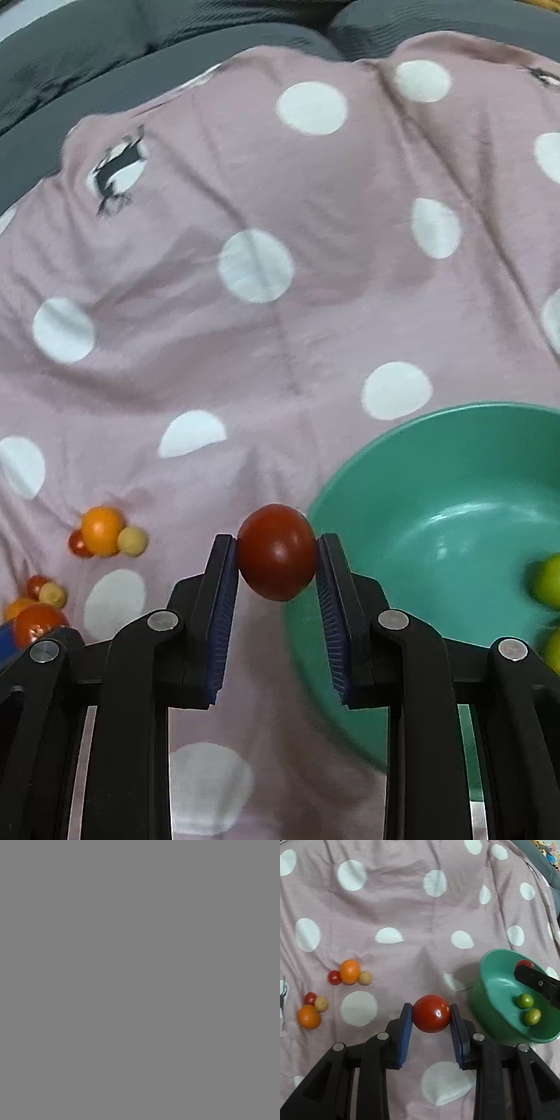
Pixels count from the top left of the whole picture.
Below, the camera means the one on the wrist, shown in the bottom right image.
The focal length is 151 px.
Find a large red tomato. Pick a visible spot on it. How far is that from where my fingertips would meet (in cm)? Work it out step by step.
Where the fingertips would meet: at (432, 1010), depth ≈ 13.1 cm
Large red tomato: at (430, 1013), depth ≈ 10.5 cm
Ahead = object depth - fingertip depth = 10.5 - 13.1 = -2.6 cm
Right of the fingertips ≈ -0.1 cm
Down from the fingertips ≈ -0.5 cm
Distance = √(ahead² + right² + down²) = √((-2.6)² + (-0.1)² + (-0.5)²) = 2.6 cm
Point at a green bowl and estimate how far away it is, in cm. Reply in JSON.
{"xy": [495, 967], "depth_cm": 30.1}
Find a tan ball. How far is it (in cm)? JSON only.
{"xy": [365, 977], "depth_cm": 25.5}
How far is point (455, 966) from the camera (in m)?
0.338
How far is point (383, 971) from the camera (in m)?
0.287
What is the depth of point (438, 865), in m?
0.297
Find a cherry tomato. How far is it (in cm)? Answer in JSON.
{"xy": [334, 977], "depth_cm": 24.0}
